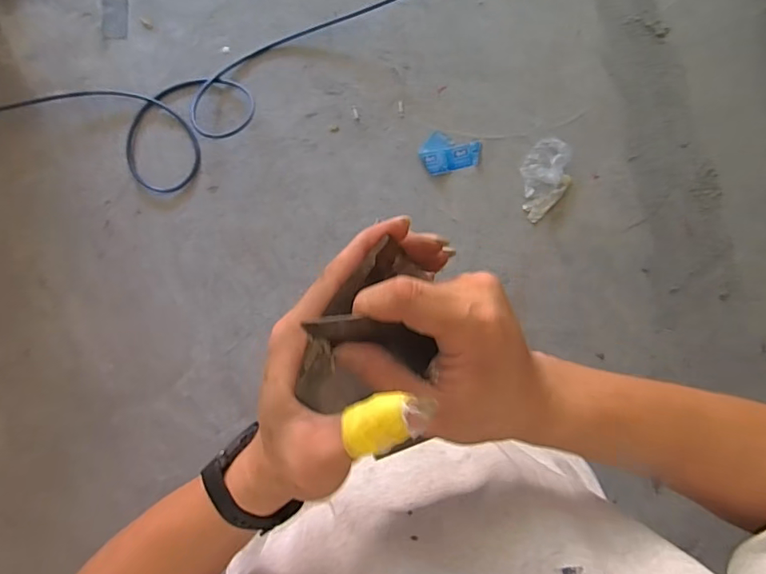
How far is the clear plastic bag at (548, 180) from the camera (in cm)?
135.9
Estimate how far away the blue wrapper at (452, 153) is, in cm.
139.0
